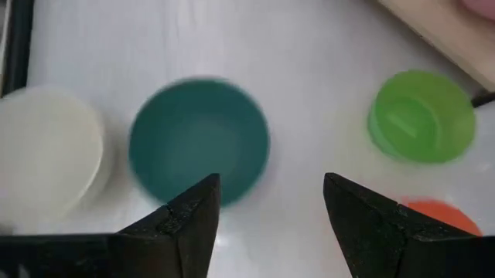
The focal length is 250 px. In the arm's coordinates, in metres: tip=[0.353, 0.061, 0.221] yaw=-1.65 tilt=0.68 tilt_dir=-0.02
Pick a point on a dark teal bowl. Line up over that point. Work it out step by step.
Dark teal bowl: at (199, 139)
Spot straight below the gripper: (266, 214)
Error right in the image ~ -0.088 m
Error up in the image ~ 0.095 m
Image right, in the arm's axes = (cos(yaw), sin(yaw)) = (cos(-1.65), sin(-1.65)) = (-0.079, -0.997)
Image up, in the arm's axes = (-sin(yaw), cos(yaw)) = (0.997, -0.079)
Move = error right * image right + error up * image up = -0.088 * (-0.079, -0.997) + 0.095 * (0.997, -0.079) = (0.102, 0.080) m
New position = tip + move = (0.353, 0.061) + (0.102, 0.080) = (0.455, 0.141) m
Length of the move = sqrt(0.102**2 + 0.080**2) = 0.130 m
Already lined up (within 0.02 m)? 0.130 >= 0.02, so no
